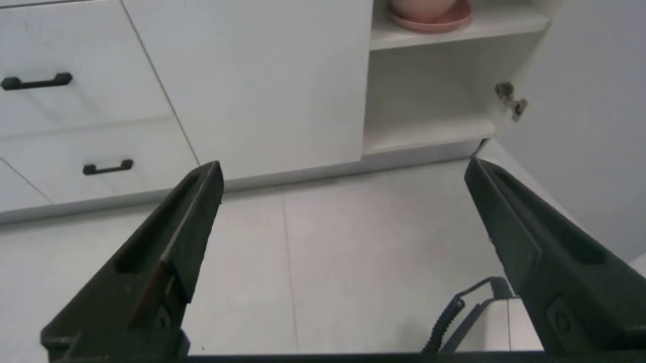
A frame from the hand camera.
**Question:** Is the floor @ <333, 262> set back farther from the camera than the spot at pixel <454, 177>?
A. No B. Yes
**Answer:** A

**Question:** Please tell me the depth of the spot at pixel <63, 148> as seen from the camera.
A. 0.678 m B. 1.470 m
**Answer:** A

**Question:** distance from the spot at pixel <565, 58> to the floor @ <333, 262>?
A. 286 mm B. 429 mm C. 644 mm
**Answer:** C

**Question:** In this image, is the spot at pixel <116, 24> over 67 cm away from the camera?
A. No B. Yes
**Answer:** A

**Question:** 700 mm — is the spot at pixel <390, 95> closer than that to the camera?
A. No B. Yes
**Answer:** A

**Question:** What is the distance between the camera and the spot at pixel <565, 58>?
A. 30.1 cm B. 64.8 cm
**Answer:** B

